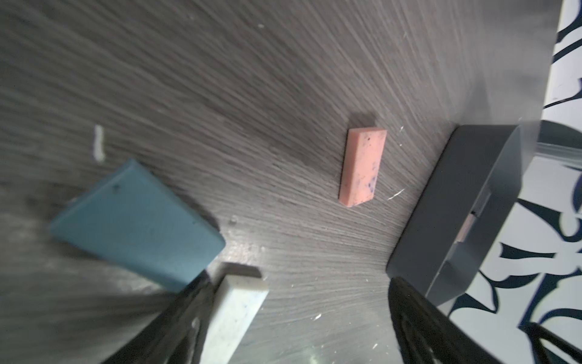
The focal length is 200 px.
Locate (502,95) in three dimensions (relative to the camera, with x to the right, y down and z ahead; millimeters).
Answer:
(262, -94, 257)

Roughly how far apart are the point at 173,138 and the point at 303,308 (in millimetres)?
141

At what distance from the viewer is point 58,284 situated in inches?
2.55

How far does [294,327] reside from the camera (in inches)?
5.99

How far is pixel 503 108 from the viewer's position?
0.275 m

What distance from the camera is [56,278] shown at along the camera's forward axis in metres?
0.064

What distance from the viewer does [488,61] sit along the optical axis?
199 millimetres

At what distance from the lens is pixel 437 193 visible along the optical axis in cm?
19.9

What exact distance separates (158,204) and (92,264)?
0.031 meters

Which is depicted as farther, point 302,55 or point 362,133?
point 362,133

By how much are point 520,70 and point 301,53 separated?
352 mm

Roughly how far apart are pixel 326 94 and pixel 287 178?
1.71 inches

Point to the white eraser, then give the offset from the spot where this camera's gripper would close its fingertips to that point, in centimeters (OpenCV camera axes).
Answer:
(232,318), offset (-3.2, 1.7, 0.6)

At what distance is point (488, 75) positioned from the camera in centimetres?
20.9

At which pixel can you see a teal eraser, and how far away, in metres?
[135, 221], 0.063 metres

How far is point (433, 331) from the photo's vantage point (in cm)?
6.5

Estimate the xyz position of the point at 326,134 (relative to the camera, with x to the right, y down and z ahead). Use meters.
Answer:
(0.016, -0.020, 0.109)

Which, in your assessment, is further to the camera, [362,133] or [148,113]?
[362,133]

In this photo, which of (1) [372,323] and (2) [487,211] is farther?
(2) [487,211]
